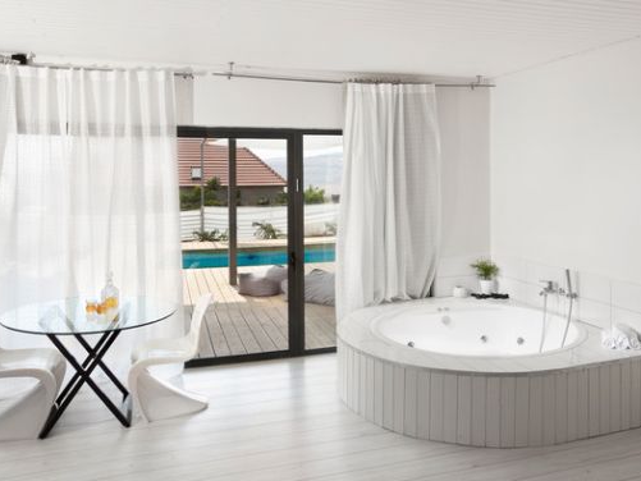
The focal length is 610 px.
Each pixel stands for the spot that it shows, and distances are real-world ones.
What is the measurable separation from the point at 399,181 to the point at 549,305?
1.57m

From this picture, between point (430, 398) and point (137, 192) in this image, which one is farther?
point (137, 192)

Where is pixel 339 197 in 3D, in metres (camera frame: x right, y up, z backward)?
(0.16, 0.36, -5.18)

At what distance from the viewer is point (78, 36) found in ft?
12.5

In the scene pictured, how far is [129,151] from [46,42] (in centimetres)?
90

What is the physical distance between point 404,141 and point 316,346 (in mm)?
1920

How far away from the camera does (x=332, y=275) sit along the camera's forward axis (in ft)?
17.4

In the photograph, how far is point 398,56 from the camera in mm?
4400

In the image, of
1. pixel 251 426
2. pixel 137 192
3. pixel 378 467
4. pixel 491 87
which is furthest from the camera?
pixel 491 87

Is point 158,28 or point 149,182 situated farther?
point 149,182

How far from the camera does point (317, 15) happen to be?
10.9 ft

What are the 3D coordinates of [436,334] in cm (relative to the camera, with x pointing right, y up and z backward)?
(96, -77, -500)

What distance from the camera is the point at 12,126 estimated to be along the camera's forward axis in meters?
4.29

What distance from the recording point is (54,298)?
448cm

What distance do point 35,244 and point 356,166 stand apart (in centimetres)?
249

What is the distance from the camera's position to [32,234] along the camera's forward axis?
441 cm

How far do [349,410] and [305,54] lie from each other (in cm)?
245

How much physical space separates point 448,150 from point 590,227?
4.97 ft

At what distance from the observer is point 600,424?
3539 mm

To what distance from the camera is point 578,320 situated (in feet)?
14.6

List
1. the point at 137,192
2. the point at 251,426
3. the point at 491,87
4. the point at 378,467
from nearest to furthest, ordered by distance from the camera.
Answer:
the point at 378,467
the point at 251,426
the point at 137,192
the point at 491,87

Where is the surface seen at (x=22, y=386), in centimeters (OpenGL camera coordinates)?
(-213, -105, -443)
